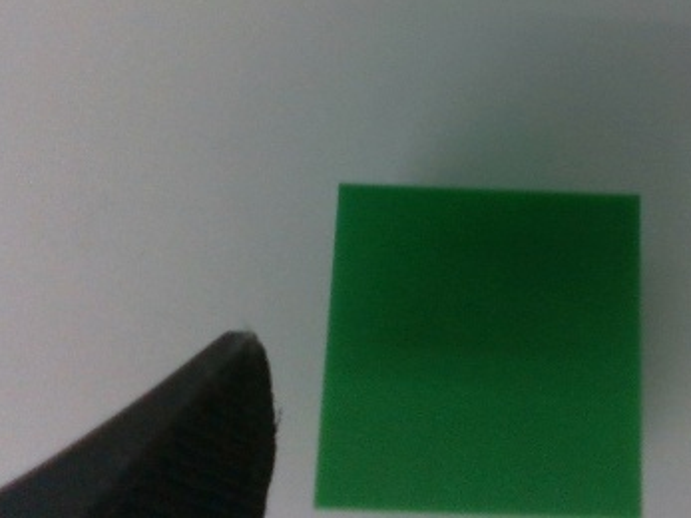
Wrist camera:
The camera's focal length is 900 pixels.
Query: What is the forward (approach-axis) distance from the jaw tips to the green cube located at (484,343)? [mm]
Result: approx. 23 mm
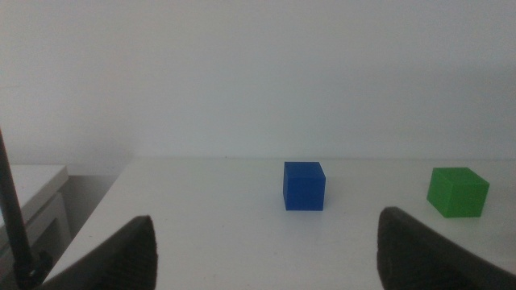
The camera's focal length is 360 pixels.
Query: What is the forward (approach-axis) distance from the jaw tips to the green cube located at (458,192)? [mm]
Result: approx. 311 mm
